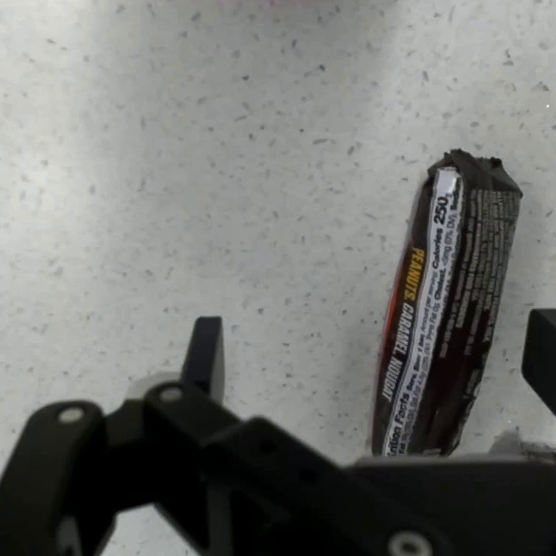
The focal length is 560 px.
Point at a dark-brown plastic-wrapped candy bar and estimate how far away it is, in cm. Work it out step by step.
Position in the image: (449, 309)
Edge pixels: (391, 297), (495, 319)
Apparent size = sqrt((495 - 391)^2 + (319 - 297)^2) = 106 px
Real size ≈ 3.6 cm
Distance from the camera = focal length * real size / apparent size = 560 * 3.6 / 106 = 19.0 cm
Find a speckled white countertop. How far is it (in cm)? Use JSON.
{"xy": [156, 194], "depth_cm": 19.1}
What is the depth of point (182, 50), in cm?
17.8
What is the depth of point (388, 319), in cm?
21.0
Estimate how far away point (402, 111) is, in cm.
19.2
